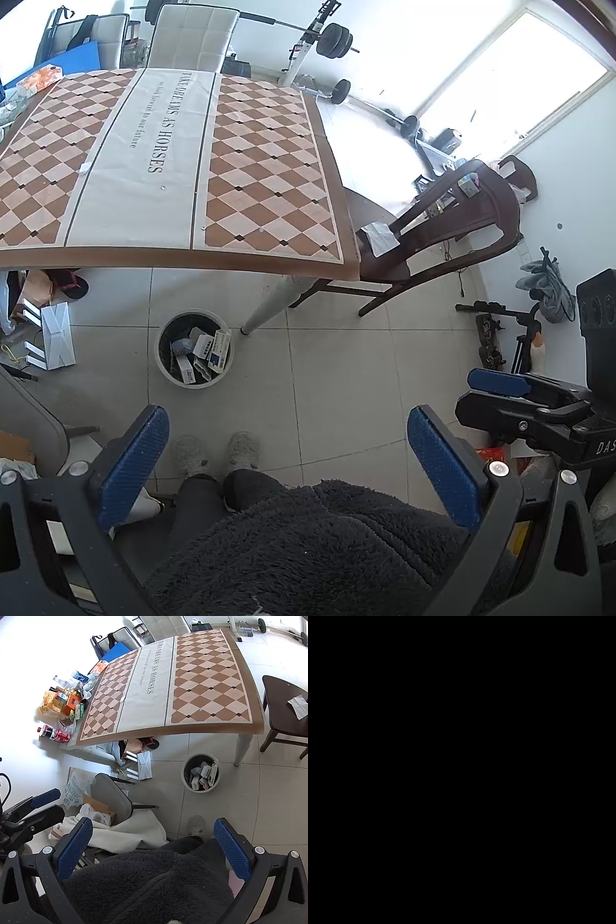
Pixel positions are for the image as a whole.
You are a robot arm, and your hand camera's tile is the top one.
camera depth of the trash bin seen at x=193, y=350:
82cm
the point at x=161, y=348 depth:
80cm
the point at x=420, y=152 distance from viewpoint:
251cm
